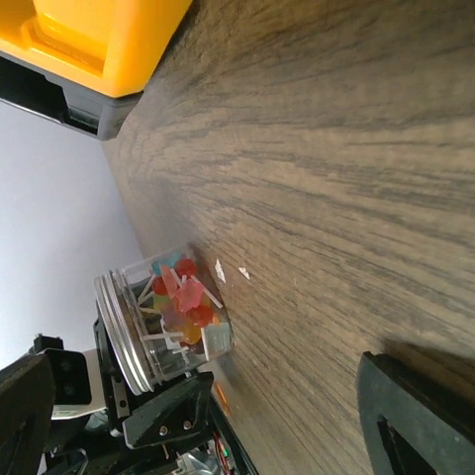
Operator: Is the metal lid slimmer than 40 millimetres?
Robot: yes
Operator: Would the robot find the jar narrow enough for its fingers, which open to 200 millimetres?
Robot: yes
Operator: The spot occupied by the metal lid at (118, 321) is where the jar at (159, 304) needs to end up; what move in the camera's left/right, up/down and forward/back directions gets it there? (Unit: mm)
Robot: left 23 millimetres, down 8 millimetres, back 12 millimetres
